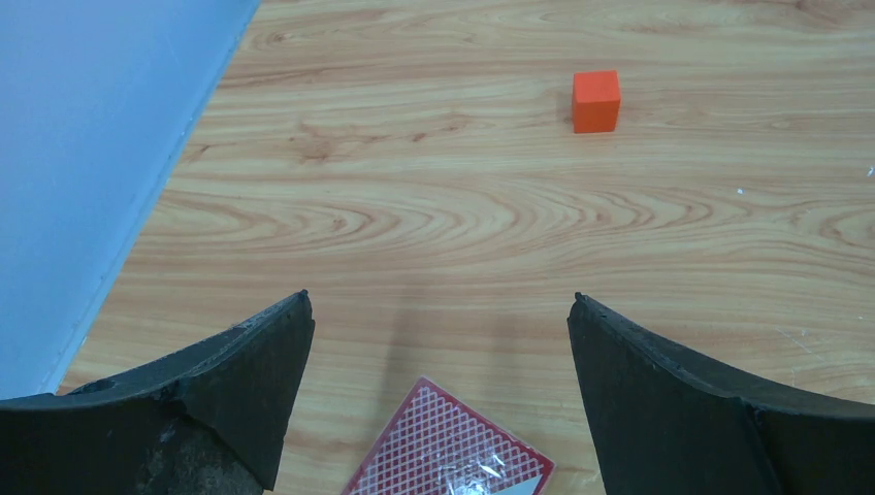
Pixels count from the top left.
Prompt: The orange block sits on which side of the fingers, left or right?
Response: right

